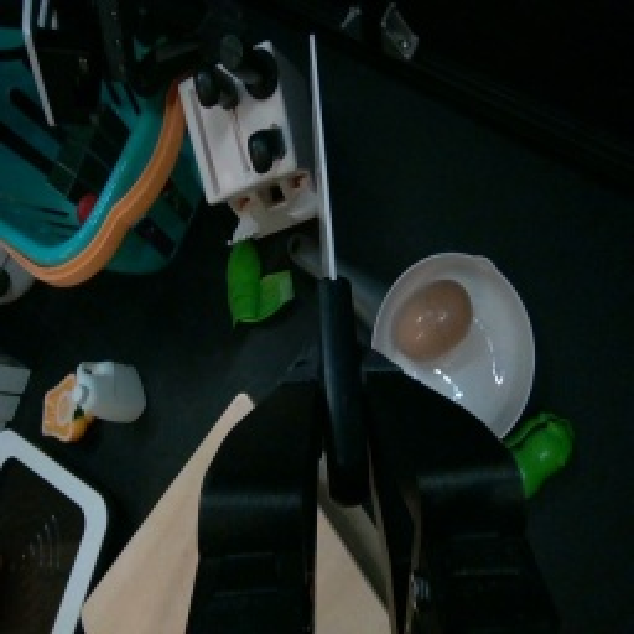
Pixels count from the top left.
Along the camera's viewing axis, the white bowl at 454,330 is 28 cm out.
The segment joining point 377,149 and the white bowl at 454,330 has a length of 15 cm.
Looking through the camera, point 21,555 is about 34 cm away.
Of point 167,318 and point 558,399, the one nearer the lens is point 558,399.
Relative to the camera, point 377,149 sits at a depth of 35 cm.
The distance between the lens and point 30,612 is 32 cm.
